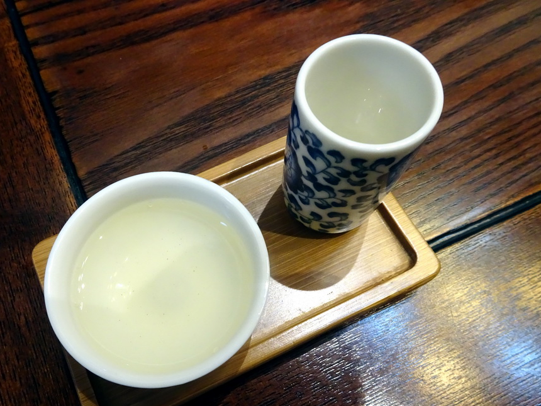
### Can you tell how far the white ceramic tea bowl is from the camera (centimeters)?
17.2 centimetres

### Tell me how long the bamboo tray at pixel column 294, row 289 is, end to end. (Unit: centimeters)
12.2 centimetres

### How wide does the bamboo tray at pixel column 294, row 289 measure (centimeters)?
6.3 centimetres

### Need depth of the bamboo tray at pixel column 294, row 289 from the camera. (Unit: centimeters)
17.7 centimetres

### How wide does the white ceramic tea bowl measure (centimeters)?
6.4 centimetres

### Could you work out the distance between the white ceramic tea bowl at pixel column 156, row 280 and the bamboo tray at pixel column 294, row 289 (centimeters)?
4.4 centimetres

